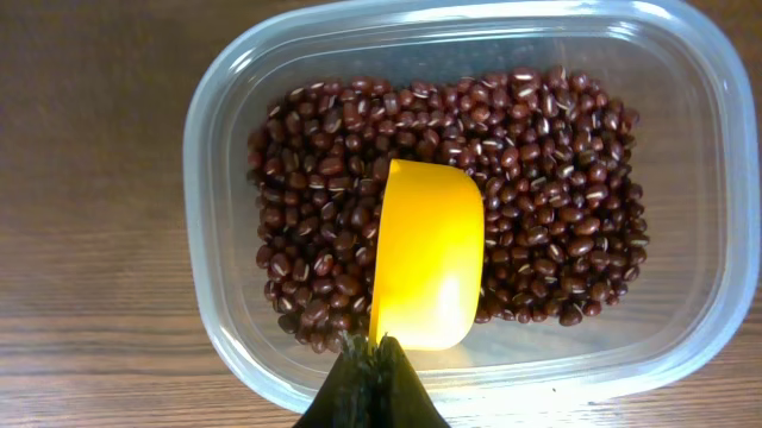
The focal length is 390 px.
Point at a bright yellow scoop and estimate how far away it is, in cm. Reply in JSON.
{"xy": [426, 284], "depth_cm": 10.8}
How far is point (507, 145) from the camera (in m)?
0.142
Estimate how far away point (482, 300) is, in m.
0.148
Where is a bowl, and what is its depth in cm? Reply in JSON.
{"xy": [647, 45], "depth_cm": 18.1}
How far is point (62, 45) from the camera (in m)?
0.178
